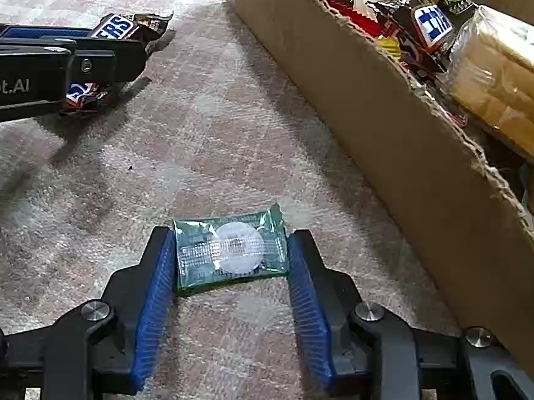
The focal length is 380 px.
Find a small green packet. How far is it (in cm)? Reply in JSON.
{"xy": [223, 248], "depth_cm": 12.0}
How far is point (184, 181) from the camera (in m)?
0.141
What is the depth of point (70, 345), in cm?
6.4
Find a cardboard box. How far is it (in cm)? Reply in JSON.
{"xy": [475, 250], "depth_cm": 8.0}
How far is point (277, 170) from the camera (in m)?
0.142
